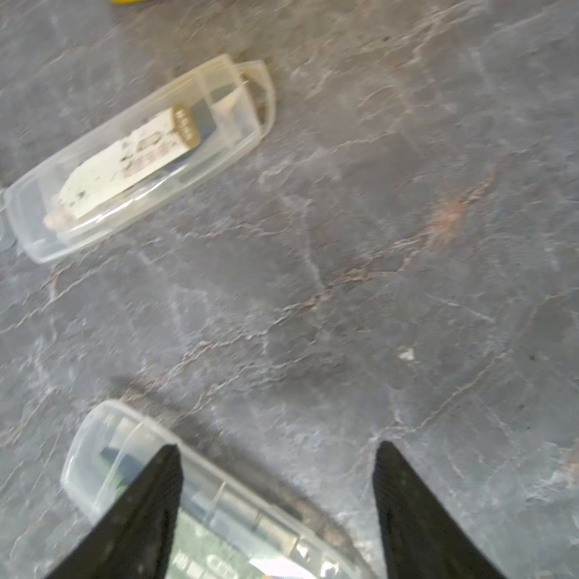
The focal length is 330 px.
Judging by the image, how wide do you think the labelled case at (223, 91) is (millimeters)?
50 millimeters
What's the physical length of the labelled case at (223, 91) (millimeters)?
144 millimeters
